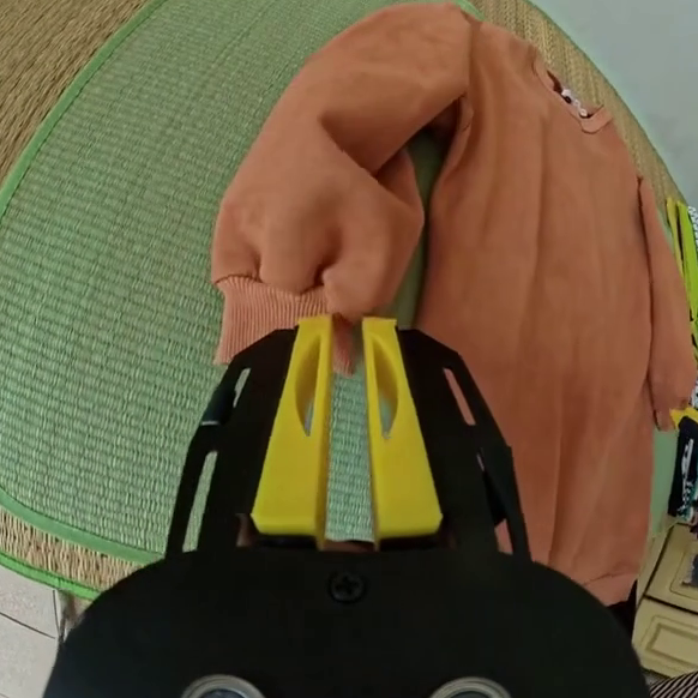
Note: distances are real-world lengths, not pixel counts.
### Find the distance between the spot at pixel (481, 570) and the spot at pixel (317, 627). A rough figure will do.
about 3 cm

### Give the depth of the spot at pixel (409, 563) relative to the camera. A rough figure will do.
about 5 cm

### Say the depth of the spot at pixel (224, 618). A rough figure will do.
about 4 cm

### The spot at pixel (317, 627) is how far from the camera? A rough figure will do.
about 4 cm

